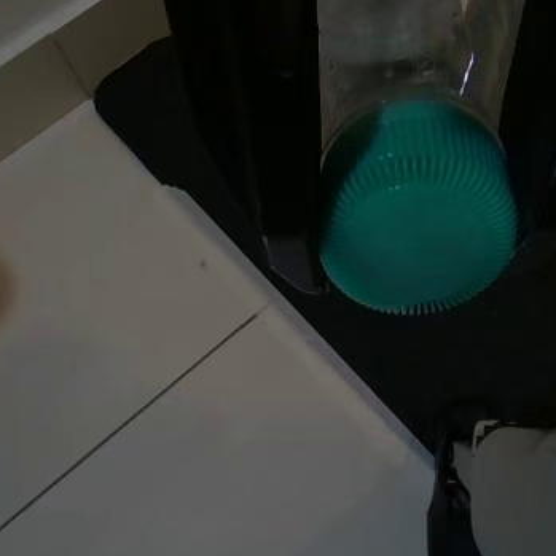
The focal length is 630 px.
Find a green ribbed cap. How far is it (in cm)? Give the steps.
Position in the image: (419, 219)
Edges: (418, 101), (418, 313)
Apparent size = 313 − 101 = 212 px
Physical size ≈ 2.8 cm
Distance from the camera = focal length × physical size ÷ apparent size = 630 × 2.8 ÷ 212 = 8.3 cm
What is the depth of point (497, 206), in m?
0.080
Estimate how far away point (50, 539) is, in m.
0.537
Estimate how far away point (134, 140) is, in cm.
66.4
